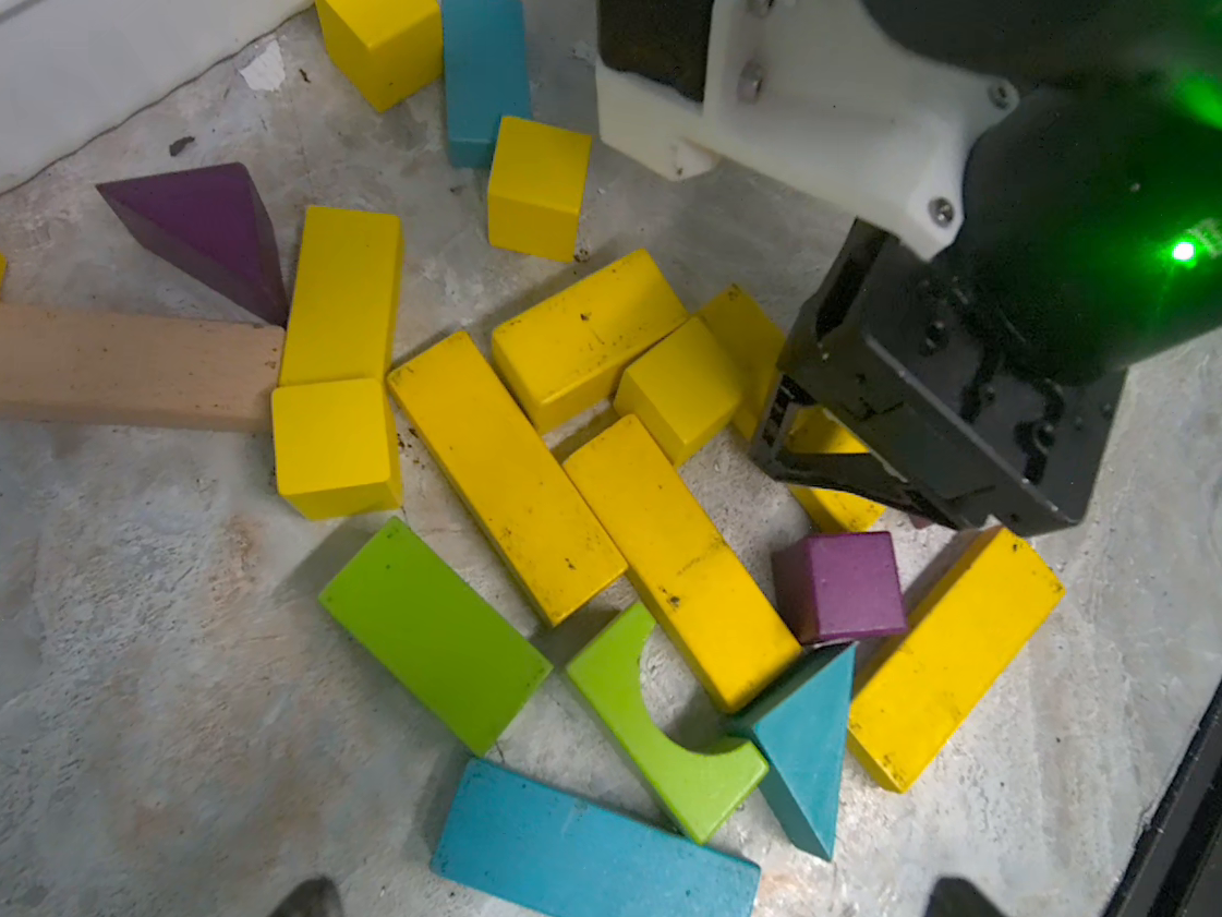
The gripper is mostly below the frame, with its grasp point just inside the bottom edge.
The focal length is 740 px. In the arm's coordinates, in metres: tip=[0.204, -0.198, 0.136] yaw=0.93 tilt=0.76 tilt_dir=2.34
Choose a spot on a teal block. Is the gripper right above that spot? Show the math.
Teal block: pixel (533, 845)
Spot straight below the gripper: (573, 802)
Offset right in the image: about -0.011 m
Offset up in the image: about -0.011 m
Image right, in the arm's axes = (cos(yaw), sin(yaw)) = (cos(0.93), sin(0.93)) = (0.598, 0.802)
Image up, in the arm's axes = (-sin(yaw), cos(yaw)) = (-0.802, 0.598)
Move = offset right * image right + offset up * image up = -0.011 * (0.598, 0.802) + (-0.011) * (-0.802, 0.598) = (0.002, -0.015) m
Target = tip + move = (0.204, -0.198) + (0.002, -0.015) = (0.206, -0.213) m
Length of the move = sqrt(0.002^2 + (-0.015)^2) = 0.015 m
Lined up (within 0.02 m)? 0.015 < 0.02, so yes
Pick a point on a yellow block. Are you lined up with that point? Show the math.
Yellow block: pixel (693, 581)
Spot straight below the gripper: (573, 802)
Offset right in the image: about 0.036 m
Offset up in the image: about 0.058 m
Image right, in the arm's axes = (cos(yaw), sin(yaw)) = (cos(0.93), sin(0.93)) = (0.598, 0.802)
Image up, in the arm's axes = (-sin(yaw), cos(yaw)) = (-0.802, 0.598)
Move = offset right * image right + offset up * image up = 0.036 * (0.598, 0.802) + 0.058 * (-0.802, 0.598) = (-0.025, 0.064) m
Target = tip + move = (0.204, -0.198) + (-0.025, 0.064) = (0.179, -0.134) m
Length of the move = sqrt((-0.025)^2 + 0.064^2) = 0.069 m
Lined up (within 0.02 m)? 0.069 >= 0.02, so no
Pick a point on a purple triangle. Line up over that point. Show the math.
Purple triangle: pixel (192, 214)
Spot straight below the gripper: (573, 802)
Offset right in the image: about -0.116 m
Offset up in the image: about 0.156 m
Image right, in the arm's axes = (cos(yaw), sin(yaw)) = (cos(0.93), sin(0.93)) = (0.598, 0.802)
Image up, in the arm's axes = (-sin(yaw), cos(yaw)) = (-0.802, 0.598)
Move = offset right * image right + offset up * image up = -0.116 * (0.598, 0.802) + 0.156 * (-0.802, 0.598) = (-0.194, 0.000) m
Target = tip + move = (0.204, -0.198) + (-0.194, 0.000) = (0.010, -0.198) m
Length of the move = sqrt((-0.194)^2 + 0.000^2) = 0.194 m
Lined up before moving (within 0.02 m)? 0.194 >= 0.02, so no
